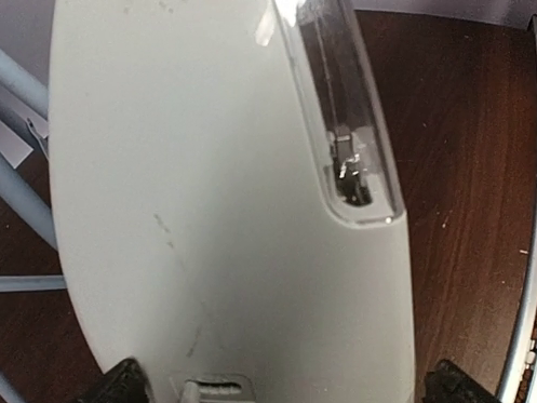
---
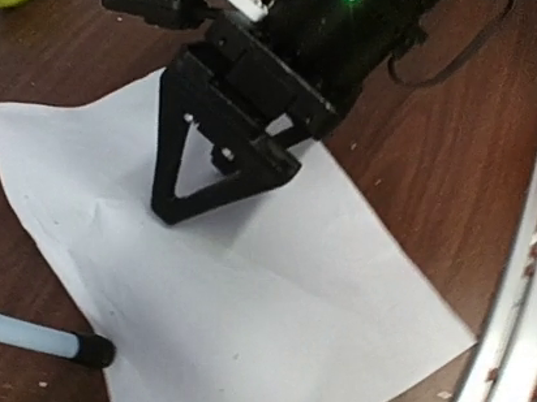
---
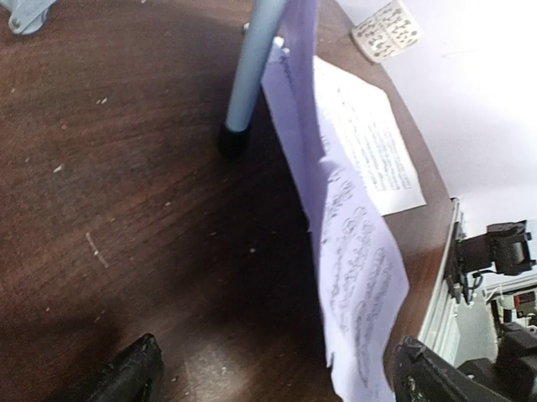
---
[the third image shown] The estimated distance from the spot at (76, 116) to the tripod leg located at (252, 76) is 10 cm.
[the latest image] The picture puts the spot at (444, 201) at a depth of 51 cm.
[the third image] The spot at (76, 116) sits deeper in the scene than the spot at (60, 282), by 2 cm.
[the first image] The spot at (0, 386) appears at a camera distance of 19 cm.
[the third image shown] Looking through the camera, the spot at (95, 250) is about 11 cm away.
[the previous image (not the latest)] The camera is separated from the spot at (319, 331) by 23 cm.
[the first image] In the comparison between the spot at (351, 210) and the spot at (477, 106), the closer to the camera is the spot at (351, 210).
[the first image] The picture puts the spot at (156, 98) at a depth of 7 cm.
